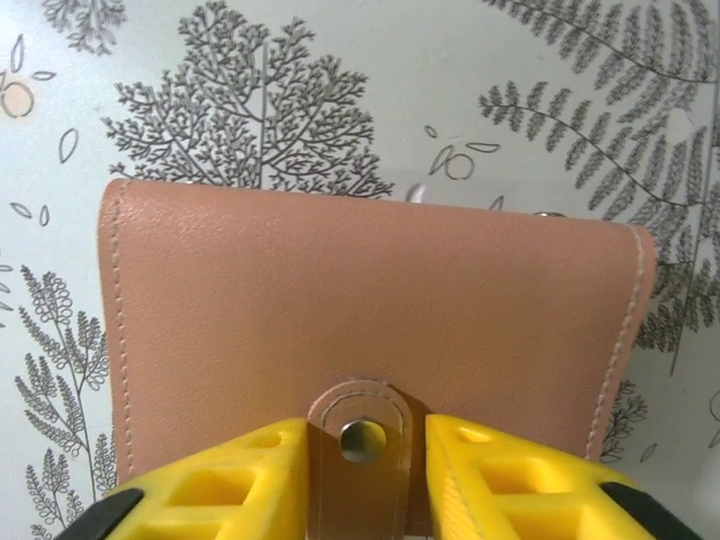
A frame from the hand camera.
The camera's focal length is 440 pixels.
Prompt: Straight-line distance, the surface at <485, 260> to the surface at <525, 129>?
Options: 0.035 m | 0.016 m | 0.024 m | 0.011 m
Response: 0.035 m

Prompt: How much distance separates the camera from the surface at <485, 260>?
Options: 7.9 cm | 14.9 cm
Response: 7.9 cm

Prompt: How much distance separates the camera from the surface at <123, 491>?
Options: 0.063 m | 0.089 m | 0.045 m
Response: 0.063 m

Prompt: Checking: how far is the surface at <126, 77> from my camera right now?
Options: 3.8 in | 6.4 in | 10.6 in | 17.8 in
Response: 3.8 in

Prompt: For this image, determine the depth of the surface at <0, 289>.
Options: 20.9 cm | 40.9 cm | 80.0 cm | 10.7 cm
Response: 10.7 cm

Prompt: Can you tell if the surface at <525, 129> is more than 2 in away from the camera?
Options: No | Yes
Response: Yes

